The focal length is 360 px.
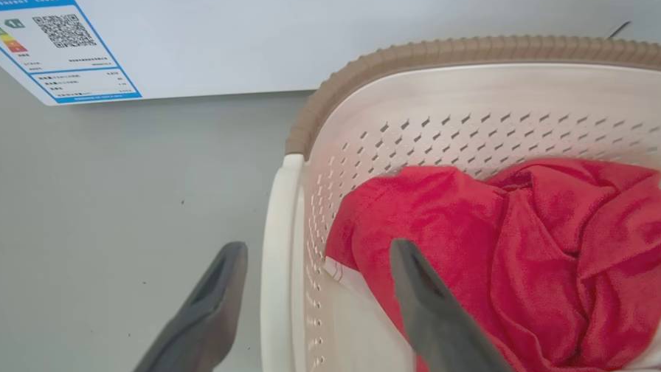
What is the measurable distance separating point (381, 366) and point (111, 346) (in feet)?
0.66

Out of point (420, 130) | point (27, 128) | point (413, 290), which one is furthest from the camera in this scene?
point (27, 128)

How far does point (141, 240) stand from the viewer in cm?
28.2

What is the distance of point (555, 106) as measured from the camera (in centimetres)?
21.8

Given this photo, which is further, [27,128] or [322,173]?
[27,128]

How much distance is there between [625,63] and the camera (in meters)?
0.19

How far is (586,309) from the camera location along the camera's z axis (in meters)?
0.21

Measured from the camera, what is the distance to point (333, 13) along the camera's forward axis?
23.3 cm

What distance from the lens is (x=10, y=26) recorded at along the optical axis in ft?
0.73

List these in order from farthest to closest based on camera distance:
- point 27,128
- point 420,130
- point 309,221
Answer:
point 27,128, point 420,130, point 309,221

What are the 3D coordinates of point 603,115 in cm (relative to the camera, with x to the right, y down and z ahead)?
(16.8, -4.3, 22.0)

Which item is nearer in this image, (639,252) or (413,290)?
(413,290)

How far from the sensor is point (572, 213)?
22.9 centimetres

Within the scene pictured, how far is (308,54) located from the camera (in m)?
0.27

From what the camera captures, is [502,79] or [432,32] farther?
[432,32]

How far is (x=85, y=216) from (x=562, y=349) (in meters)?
0.36

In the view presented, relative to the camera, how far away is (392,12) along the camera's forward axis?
234 millimetres

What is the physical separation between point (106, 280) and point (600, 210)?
0.35 meters

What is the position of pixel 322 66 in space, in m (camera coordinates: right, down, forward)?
(-0.007, -0.093, 0.282)

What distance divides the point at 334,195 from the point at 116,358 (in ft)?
0.67

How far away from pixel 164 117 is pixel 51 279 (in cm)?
15.9

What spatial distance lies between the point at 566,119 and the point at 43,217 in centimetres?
39.4

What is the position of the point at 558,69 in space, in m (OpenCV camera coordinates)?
(0.119, -0.061, 0.188)
